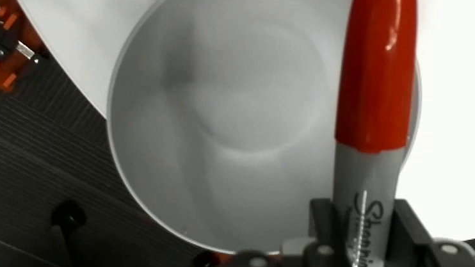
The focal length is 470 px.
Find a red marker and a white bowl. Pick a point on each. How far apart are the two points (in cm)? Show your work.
Red marker: at (381, 32), depth ≈ 13.3 cm
White bowl: at (221, 109), depth ≈ 31.0 cm
Offset in the image plane ≈ 6.4 cm
Depth offset = 31.0 - 13.3 = 17.7 cm
Straight-line distance = sqrt(offset in the image plane^2 + depth offset^2) = sqrt(6.4^2 + 17.7^2) = 18.8 cm
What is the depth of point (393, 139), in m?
0.145
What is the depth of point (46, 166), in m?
1.174
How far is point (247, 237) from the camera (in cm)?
30.5
